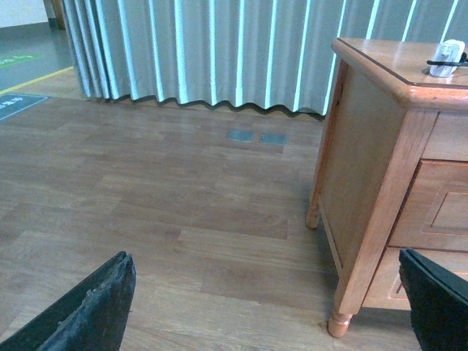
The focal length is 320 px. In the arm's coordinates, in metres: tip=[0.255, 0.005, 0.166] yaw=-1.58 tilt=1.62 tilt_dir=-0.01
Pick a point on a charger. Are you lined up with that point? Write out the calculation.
Charger: at (450, 58)
Where the gripper would land if lowered straight down: below the picture
Gap right in the picture ~ 0.255 m
Gap up in the picture ~ 0.340 m
Picture right, in the arm's axes = (cos(yaw), sin(yaw)) = (cos(-1.58), sin(-1.58)) = (-0.009, -1.000)
Picture up, in the arm's axes = (-sin(yaw), cos(yaw)) = (1.000, -0.009)
Move = gap right * picture right + gap up * picture up = 0.255 * (-0.009, -1.000) + 0.340 * (1.000, -0.009) = (0.338, -0.258) m
Target = tip + move = (0.255, 0.005) + (0.338, -0.258) = (0.593, -0.253) m
Length of the move = sqrt(0.338**2 + (-0.258)**2) = 0.425 m
Lined up (within 0.02 m)? 0.425 >= 0.02, so no
